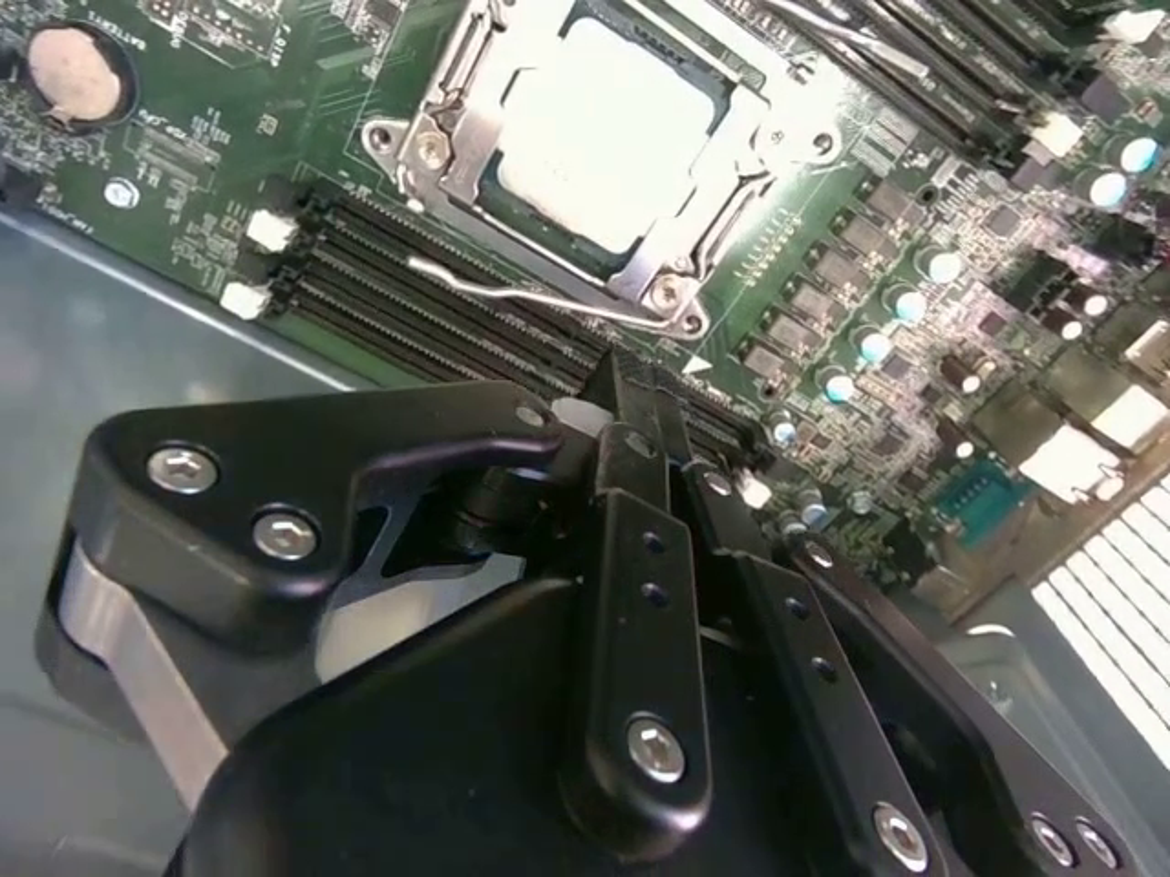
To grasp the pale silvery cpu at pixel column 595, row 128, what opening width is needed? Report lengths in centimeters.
4.7 cm
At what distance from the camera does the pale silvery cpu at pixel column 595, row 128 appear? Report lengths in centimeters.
17.0 cm
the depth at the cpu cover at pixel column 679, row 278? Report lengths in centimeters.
19.1 cm
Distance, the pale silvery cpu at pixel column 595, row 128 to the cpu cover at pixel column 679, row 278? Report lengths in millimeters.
43 mm
